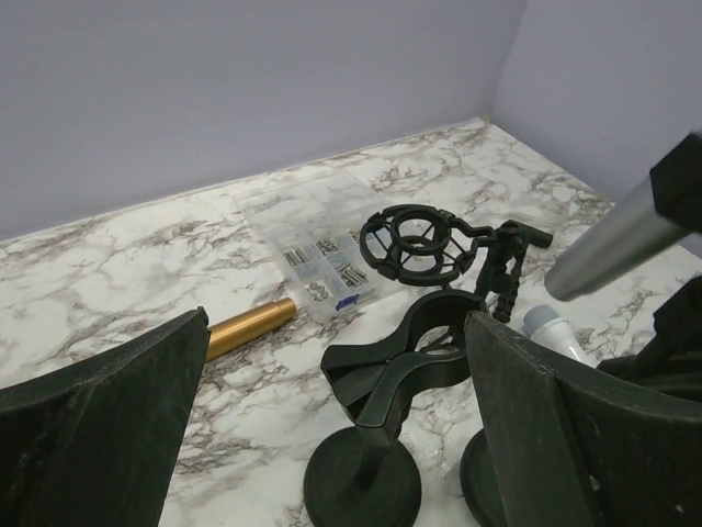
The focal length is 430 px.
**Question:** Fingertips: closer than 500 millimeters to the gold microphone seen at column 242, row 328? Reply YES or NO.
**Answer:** YES.

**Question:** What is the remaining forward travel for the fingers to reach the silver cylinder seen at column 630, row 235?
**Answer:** 72 millimeters.

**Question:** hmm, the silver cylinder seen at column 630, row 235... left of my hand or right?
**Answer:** Right.

